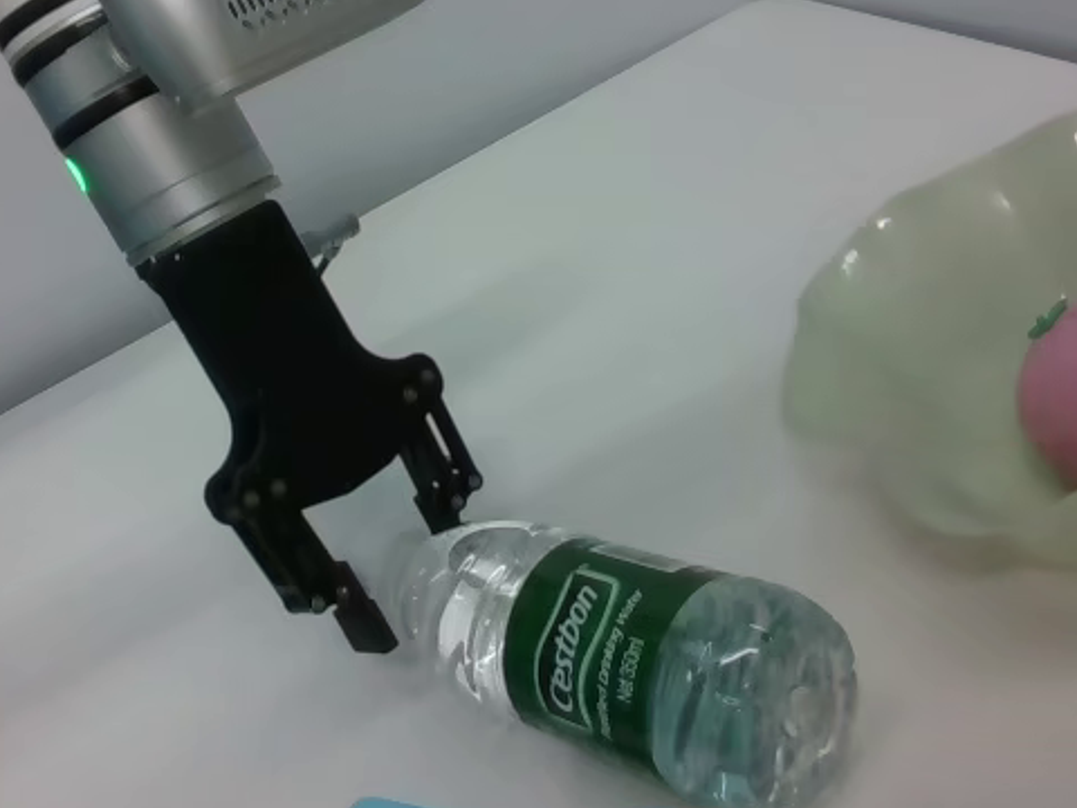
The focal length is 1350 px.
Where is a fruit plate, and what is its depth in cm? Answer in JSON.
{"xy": [916, 322], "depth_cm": 47.6}
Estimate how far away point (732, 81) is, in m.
0.790
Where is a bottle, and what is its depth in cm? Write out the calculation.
Pixel: (707, 676)
Opposite edges: (598, 746), (646, 555)
Apparent size = √((646 - 598)² + (746 - 555)²) = 197 px
Physical size ≈ 5.4 cm
Distance from the camera = focal length · physical size / apparent size = 1350 · 5.4 / 197 = 37.0 cm
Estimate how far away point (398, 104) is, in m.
0.855
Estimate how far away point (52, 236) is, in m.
0.810
